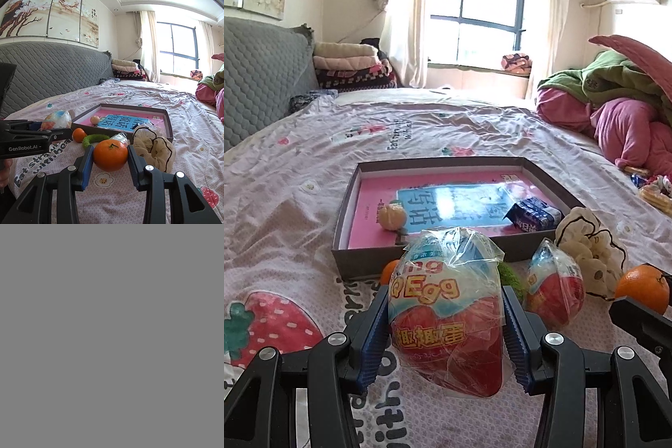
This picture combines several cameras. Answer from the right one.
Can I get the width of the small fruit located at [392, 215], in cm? around 3.4 centimetres
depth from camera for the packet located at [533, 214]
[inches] around 10.8 inches
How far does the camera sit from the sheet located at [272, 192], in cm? around 32.3 centimetres
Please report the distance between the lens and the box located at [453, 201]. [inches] around 13.7 inches
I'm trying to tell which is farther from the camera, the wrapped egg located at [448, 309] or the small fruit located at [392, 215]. the small fruit
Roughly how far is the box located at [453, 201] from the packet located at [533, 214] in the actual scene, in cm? around 12.0 centimetres
